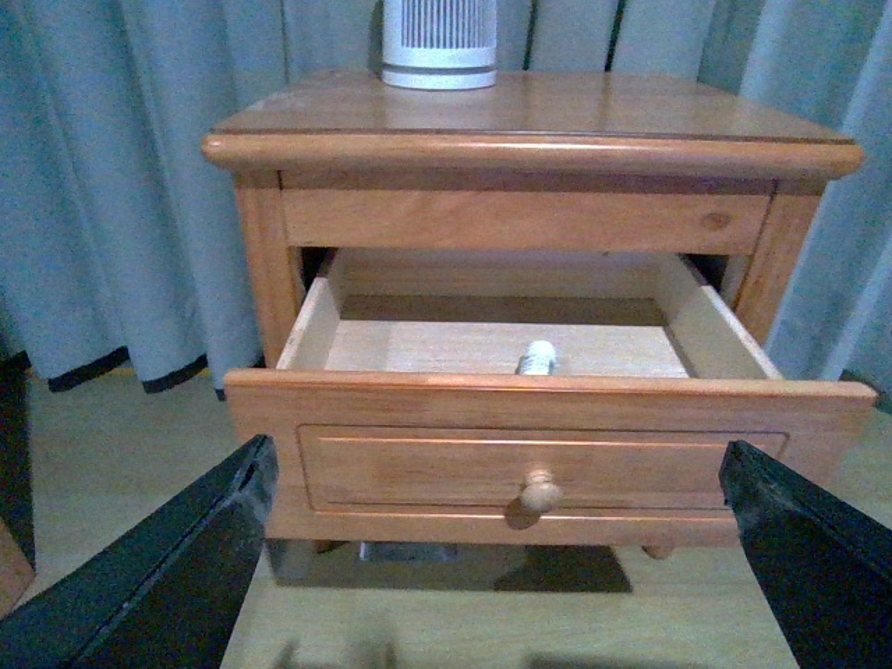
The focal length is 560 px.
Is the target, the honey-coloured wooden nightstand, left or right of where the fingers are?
Right
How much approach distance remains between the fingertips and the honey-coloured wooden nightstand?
About 35.7 cm
